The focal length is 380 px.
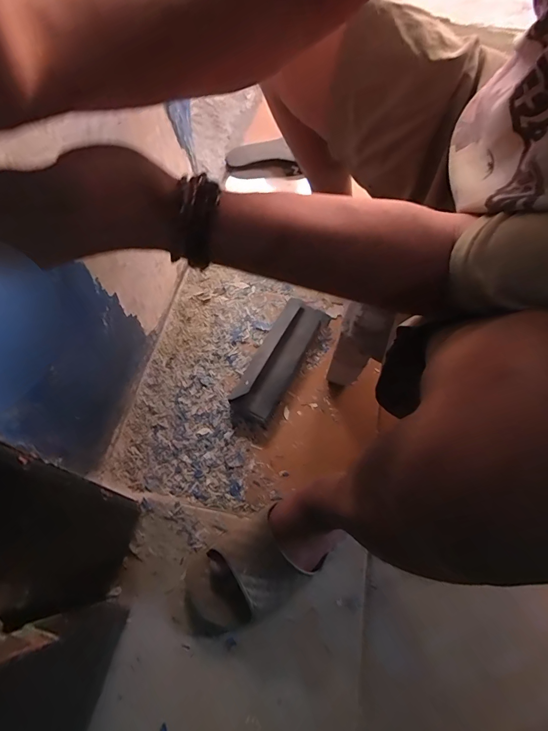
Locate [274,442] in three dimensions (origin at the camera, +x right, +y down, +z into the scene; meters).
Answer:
(0.001, 0.122, 0.595)

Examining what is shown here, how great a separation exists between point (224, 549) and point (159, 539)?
9.8 cm

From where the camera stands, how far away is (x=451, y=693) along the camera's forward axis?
475 mm

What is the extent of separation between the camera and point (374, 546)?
11.28 inches

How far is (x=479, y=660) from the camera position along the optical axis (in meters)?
0.548

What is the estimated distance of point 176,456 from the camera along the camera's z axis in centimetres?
58.3

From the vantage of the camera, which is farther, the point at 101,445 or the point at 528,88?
the point at 101,445

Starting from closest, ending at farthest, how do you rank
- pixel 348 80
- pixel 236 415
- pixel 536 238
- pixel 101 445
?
pixel 536 238
pixel 348 80
pixel 101 445
pixel 236 415

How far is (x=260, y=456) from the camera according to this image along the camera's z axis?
0.584m

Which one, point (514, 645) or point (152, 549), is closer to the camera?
point (152, 549)

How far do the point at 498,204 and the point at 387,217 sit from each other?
2.69 inches

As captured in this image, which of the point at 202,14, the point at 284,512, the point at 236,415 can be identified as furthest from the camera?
the point at 236,415

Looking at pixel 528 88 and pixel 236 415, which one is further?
pixel 236 415

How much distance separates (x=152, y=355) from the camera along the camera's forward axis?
25.83 inches

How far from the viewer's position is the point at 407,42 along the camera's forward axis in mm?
369

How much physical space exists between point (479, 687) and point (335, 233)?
615 mm

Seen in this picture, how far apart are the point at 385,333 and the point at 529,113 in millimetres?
294

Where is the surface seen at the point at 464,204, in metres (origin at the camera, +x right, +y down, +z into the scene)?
(0.146, -0.124, 0.290)

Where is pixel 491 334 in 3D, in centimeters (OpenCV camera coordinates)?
(11.8, -1.7, 20.4)

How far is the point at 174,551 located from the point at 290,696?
0.715ft

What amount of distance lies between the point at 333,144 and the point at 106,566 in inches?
23.34

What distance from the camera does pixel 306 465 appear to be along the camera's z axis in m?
0.565

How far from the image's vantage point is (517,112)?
24.1 centimetres
